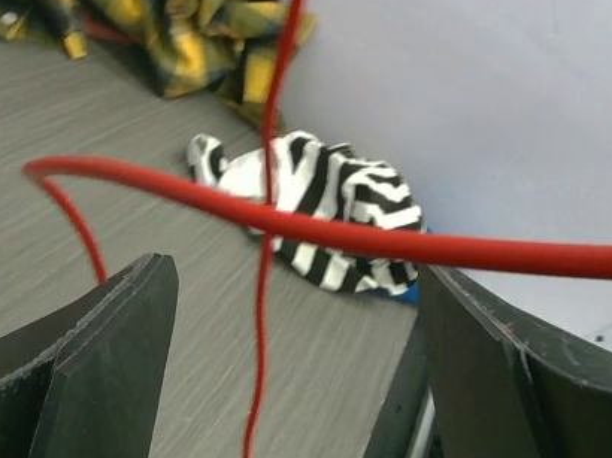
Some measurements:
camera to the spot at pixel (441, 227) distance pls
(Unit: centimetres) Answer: 78.5 centimetres
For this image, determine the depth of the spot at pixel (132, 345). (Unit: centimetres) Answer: 11.2 centimetres
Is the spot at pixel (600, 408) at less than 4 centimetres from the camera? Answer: no
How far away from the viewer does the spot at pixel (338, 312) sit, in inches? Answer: 23.7 inches
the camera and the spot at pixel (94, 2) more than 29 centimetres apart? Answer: yes
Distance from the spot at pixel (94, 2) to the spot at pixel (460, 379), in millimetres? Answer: 658 millimetres
